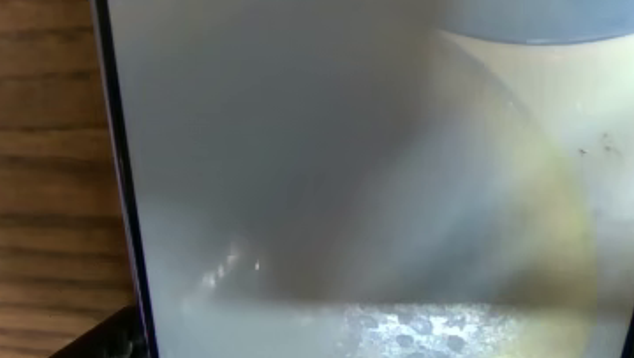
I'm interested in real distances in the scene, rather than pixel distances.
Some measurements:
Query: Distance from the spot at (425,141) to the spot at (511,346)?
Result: ~3.6 cm
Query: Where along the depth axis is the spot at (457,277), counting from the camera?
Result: ~7.9 cm
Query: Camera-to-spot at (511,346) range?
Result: ~8.4 cm
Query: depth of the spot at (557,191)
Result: ~7.1 cm
